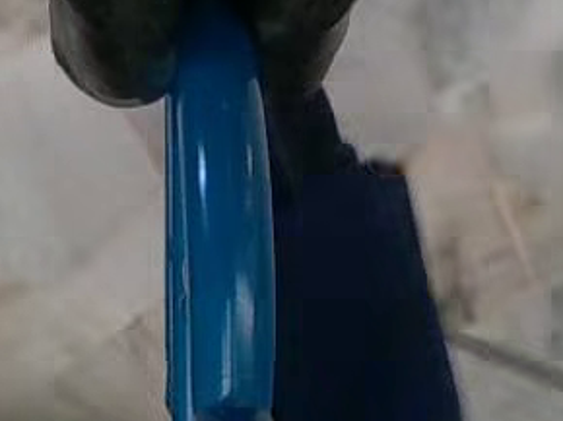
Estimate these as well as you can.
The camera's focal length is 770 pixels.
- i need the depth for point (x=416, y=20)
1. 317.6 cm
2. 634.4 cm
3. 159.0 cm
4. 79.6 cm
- 4. 79.6 cm
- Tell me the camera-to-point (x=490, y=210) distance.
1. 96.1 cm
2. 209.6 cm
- 1. 96.1 cm
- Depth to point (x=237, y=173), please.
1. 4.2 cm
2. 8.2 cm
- 2. 8.2 cm
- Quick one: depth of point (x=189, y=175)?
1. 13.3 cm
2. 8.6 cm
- 2. 8.6 cm
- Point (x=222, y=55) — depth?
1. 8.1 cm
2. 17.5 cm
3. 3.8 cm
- 1. 8.1 cm
